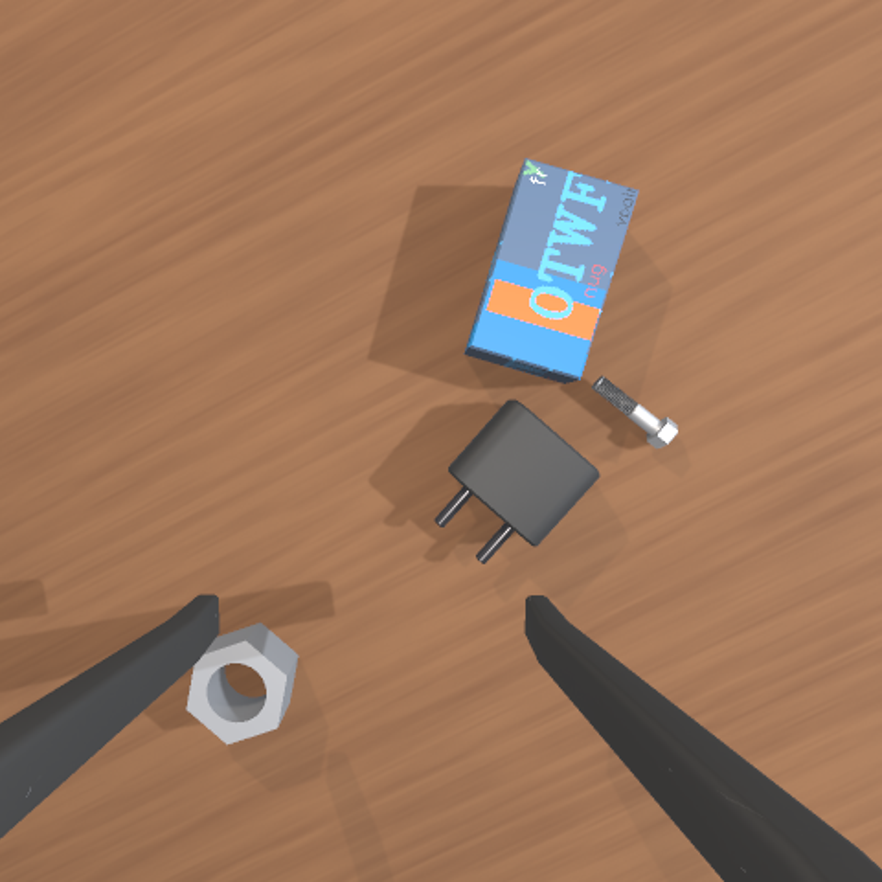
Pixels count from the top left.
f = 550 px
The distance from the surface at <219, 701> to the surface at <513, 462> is 133 mm.
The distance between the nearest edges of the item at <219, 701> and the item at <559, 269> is 123 mm.
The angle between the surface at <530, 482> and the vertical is 90°.
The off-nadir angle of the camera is 3°.
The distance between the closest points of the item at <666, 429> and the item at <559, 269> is 9 mm.
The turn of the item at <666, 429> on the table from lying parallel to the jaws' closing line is 38°.
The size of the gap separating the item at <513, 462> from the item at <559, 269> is 11 mm.
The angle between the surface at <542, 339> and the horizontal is 0°.
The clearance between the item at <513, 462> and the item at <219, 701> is 72 mm.
